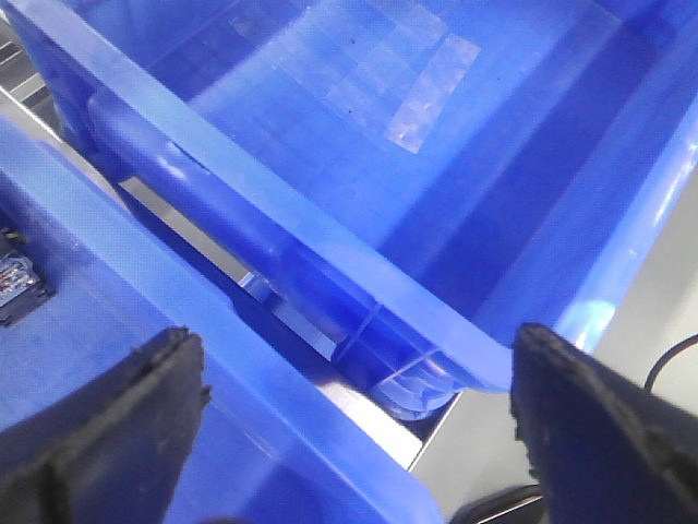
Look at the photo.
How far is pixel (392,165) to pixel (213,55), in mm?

161 mm

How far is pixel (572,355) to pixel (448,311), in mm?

96 mm

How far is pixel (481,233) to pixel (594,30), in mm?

243 mm

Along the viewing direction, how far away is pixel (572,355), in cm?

9.7 cm

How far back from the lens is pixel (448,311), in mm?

192 mm

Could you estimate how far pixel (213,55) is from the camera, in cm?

41.2 cm

